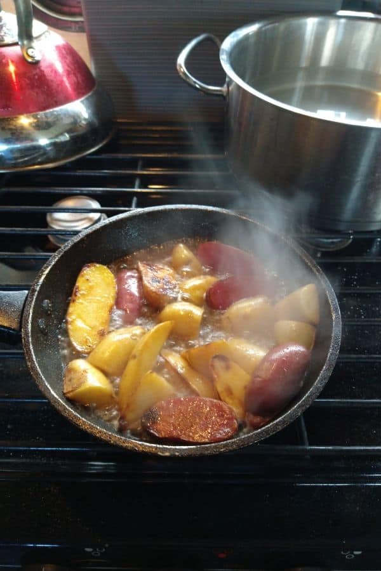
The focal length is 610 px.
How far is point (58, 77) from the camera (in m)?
0.598
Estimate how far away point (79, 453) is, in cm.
42.0
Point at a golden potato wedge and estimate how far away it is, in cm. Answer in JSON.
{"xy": [141, 361], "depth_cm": 43.0}
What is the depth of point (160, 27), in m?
0.643
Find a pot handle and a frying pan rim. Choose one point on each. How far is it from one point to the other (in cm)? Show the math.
Pot handle: at (189, 75), depth ~ 54.4 cm
Frying pan rim: at (181, 448), depth ~ 36.6 cm
Gap across the image ~ 28.4 cm
Depth gap = 54.4 - 36.6 = 17.8 cm
Total distance = sqrt(gap across the image**2 + depth gap**2) = sqrt(28.4**2 + 17.8**2) = 33.5 cm
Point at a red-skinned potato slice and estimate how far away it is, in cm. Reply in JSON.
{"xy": [191, 420], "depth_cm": 39.3}
